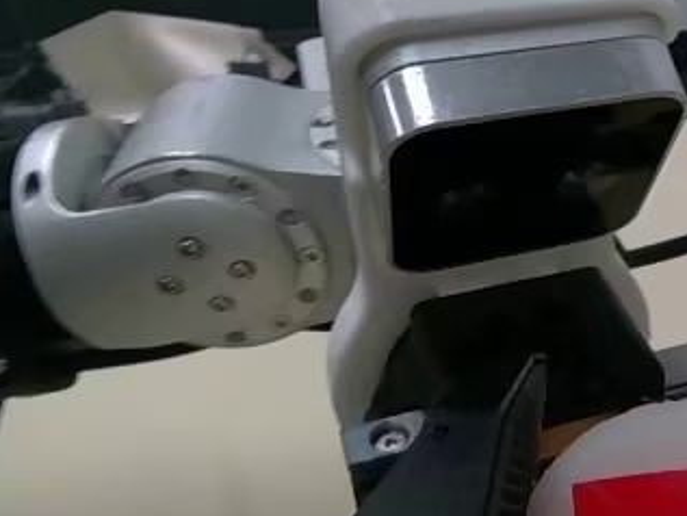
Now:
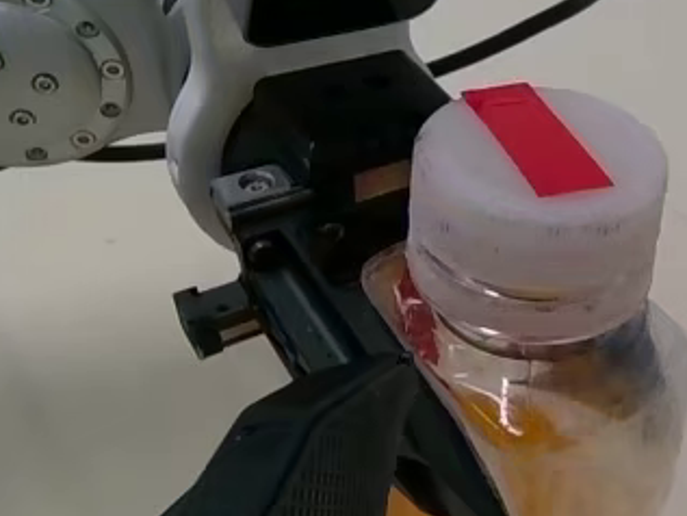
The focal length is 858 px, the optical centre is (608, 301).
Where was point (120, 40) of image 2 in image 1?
[321, 226]
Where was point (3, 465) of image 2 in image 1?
out of view
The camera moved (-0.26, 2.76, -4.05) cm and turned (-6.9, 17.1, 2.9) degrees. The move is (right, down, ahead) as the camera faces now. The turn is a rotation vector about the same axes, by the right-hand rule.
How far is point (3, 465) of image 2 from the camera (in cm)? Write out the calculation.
Same point in image 1: out of view, so can't triangulate
Depth ~ 27.0 cm
